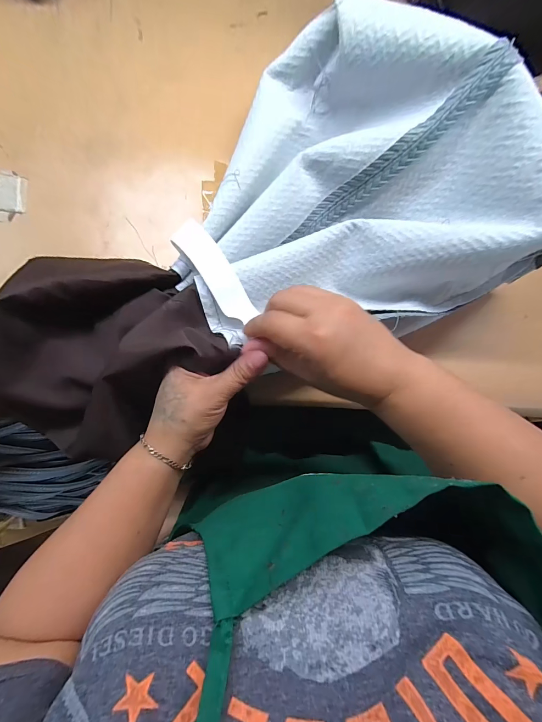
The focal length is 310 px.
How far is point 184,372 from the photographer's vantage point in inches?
9.25

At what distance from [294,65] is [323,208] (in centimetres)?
12.5

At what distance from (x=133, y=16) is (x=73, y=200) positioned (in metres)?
0.195

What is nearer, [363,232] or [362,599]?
[362,599]

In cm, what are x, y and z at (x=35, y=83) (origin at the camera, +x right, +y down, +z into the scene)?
(-24.7, -27.7, 35.8)

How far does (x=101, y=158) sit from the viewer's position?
0.355m

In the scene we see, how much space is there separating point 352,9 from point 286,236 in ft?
0.517

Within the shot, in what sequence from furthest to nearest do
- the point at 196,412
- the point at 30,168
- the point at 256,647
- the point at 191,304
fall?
1. the point at 30,168
2. the point at 191,304
3. the point at 196,412
4. the point at 256,647

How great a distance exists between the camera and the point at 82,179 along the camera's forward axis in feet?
1.146

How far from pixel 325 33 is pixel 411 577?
41.8 cm

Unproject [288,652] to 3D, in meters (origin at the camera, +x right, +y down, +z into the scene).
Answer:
(0.008, 0.144, 0.132)

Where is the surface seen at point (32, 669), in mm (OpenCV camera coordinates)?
(-140, 181, 146)

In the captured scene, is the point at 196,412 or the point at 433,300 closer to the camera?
the point at 196,412

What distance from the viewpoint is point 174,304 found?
0.268m

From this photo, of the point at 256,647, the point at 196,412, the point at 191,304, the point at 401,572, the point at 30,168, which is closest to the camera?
the point at 256,647

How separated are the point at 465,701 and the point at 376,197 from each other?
332 mm

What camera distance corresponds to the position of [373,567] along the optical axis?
169mm

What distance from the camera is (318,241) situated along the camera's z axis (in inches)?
11.35

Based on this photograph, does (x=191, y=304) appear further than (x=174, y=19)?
No

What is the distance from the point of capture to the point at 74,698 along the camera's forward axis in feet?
0.371

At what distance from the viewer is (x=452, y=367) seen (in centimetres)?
38.4

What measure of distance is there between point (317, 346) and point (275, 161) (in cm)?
21.1

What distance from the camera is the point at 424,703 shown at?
0.110 metres
